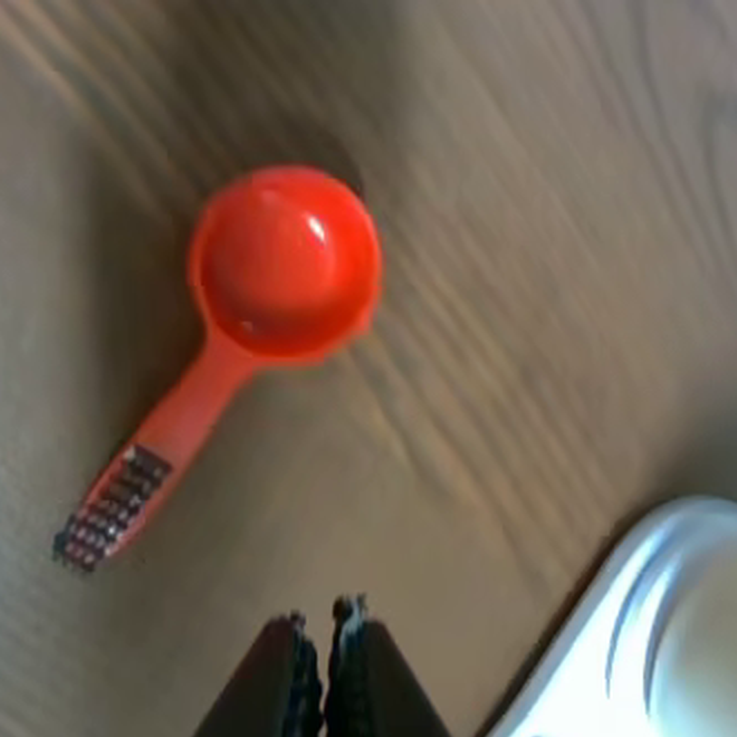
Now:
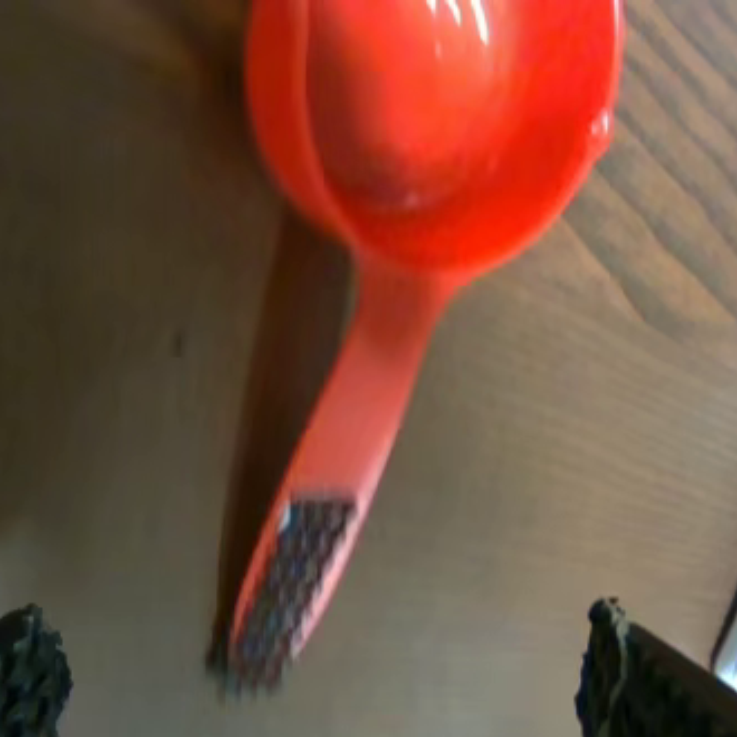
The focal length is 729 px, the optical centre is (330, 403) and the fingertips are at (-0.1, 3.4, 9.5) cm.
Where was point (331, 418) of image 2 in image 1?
[169, 407]
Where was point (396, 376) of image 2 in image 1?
[213, 395]
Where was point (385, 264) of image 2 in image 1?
[223, 339]
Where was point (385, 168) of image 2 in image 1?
[251, 307]
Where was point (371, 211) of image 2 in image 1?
[225, 317]
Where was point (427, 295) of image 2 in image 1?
[242, 362]
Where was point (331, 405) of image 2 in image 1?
[171, 400]
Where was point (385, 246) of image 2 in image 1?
[226, 333]
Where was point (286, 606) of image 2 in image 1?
[114, 517]
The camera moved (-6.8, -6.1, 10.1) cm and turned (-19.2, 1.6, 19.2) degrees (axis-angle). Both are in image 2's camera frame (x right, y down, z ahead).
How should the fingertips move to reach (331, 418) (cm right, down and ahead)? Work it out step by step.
Match in image 1: (169, 407)
Lens distortion: small
Corrected for the turn = (169, 407) rotated by (19.2, -1.6, -19.2) degrees = (109, 219)
Shift in x = 109 − 331 = -222 px
Pixels from centre = 109 − 330 = -221 px
Depth = (focal length × move right − pixels from centre × move ahead) / shift = (729 × (-6.8) − (-221) × 10.1) / (-222) = (-4957.2 − (-2232.1)) / (-222) = -2725.1 / (-222) = 12.3 cm
Right of the camera = (x − centre x) × depth / focal length = (331 − 330) × 12.3 / 729 = 0.0 cm
Down from the camera = (y − centre y) × depth / focal length = (418 − 403) × 12.3 / 729 = 0.3 cm
From the fingertips = (right, down, depth) − fingertips = (0.0, 0.3, 12.3) − (-0.1, 3.4, 9.5) = (0.1, -3.1, 2.8) cm
Between the fingers? no
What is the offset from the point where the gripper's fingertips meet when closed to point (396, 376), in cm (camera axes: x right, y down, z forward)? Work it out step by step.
Match in image 1: (213, 395)
Lens distortion: small
Corrected for the turn = (213, 395) rotated by (19.2, -1.6, -19.2) degrees = (147, 191)
Shift in x = 147 − 396 = -249 px
Pixels from centre = 147 − 330 = -183 px
Depth = (focal length × move right − pixels from centre × move ahead) / shift = (729 × (-6.8) − (-183) × 10.1) / (-249) = (-4957.2 − (-1848.3)) / (-249) = -3108.9 / (-249) = 12.5 cm
Right of the camera = (x − centre x) × depth / focal length = (396 − 330) × 12.5 / 729 = 1.1 cm
Down from the camera = (y − centre y) × depth / focal length = (376 − 403) × 12.5 / 729 = -0.5 cm
From the fingertips = (right, down, depth) − fingertips = (1.1, -0.5, 12.5) − (-0.1, 3.4, 9.5) = (1.2, -3.9, 3.0) cm
Between the fingers? no
